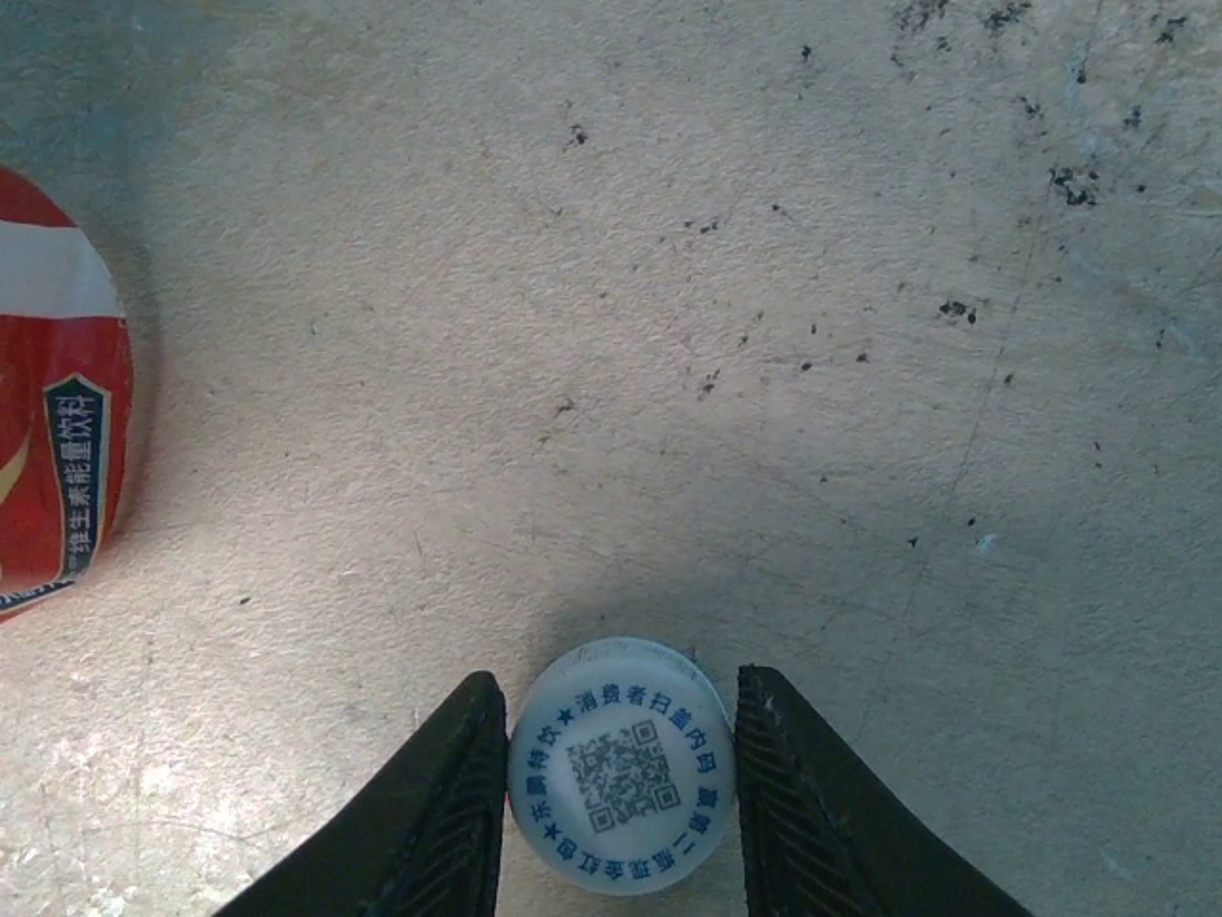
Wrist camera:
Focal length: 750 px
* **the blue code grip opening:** 11 mm.
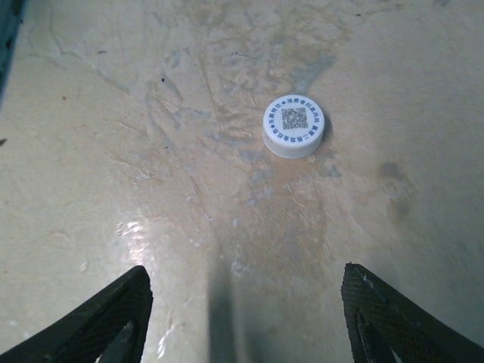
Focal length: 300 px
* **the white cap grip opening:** 28 mm.
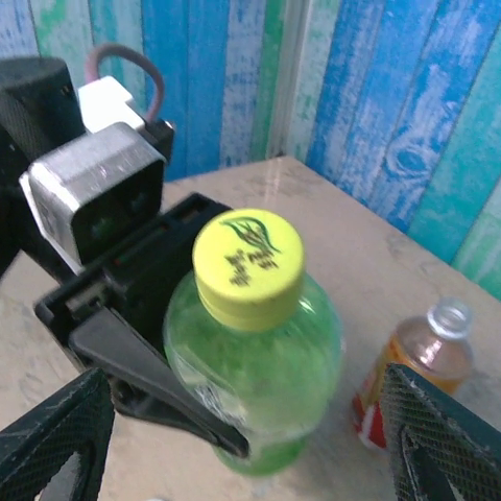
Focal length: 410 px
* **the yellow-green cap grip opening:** 28 mm.
